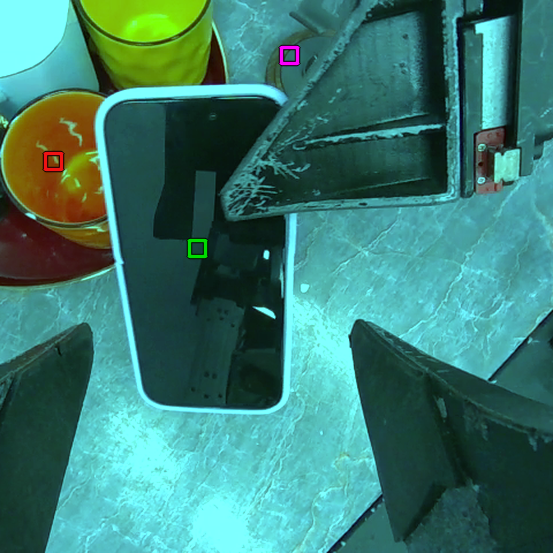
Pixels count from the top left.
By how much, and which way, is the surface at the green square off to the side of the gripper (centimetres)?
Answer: left 1.0 cm
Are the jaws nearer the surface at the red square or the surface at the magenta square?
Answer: the surface at the red square
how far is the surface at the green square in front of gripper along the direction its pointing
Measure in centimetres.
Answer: 4.9 cm
